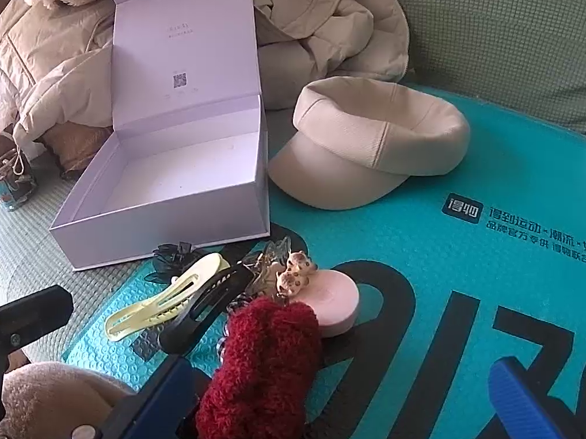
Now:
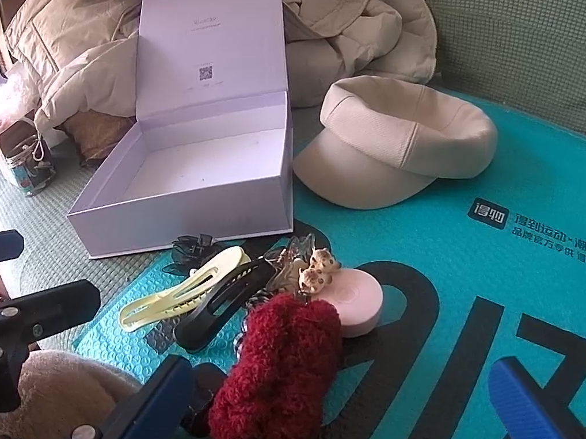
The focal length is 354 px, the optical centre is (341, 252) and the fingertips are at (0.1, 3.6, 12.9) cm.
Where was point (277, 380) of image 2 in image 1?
[259, 382]
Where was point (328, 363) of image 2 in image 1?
[308, 363]
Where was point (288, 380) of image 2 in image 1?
[270, 381]
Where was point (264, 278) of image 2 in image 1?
[243, 283]
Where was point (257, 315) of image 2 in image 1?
[237, 319]
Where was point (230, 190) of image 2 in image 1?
[207, 197]
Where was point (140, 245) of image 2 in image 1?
[121, 255]
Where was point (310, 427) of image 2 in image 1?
[294, 425]
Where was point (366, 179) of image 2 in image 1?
[340, 180]
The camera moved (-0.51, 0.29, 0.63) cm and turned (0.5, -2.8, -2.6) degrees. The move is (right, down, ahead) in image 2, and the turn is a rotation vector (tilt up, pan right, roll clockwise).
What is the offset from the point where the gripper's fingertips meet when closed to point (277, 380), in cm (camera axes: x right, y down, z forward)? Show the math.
Match in image 1: (259, 382)
Lens distortion: small
With the camera's turn undone = (259, 382) rotated by (-0.5, 2.8, 2.6) degrees = (271, 381)
Parallax in x = 271 − 277 = -6 px, too small to triangulate
Estimated depth ≈ 16.4 cm
Right of the camera ≈ -3.2 cm
Down from the camera ≈ 6.3 cm
Offset = (right, down, depth) − fingertips = (-3.2, 6.3, 16.4) − (0.1, 3.6, 12.9) = (-3.3, 2.7, 3.5) cm
Between the fingers? no
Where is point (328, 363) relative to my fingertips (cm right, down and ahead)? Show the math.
Match in image 1: (308, 363)
Lens distortion: small
With the camera's turn undone = (308, 363) rotated by (-0.5, 2.8, 2.6) degrees = (320, 365)
Parallax in x = 320 − 328 = -8 px, too small to triangulate
Estimated depth ≈ 18.2 cm
Right of the camera ≈ -0.7 cm
Down from the camera ≈ 6.0 cm
Offset = (right, down, depth) − fingertips = (-0.7, 6.0, 18.2) − (0.1, 3.6, 12.9) = (-0.8, 2.4, 5.3) cm
Between the fingers? no
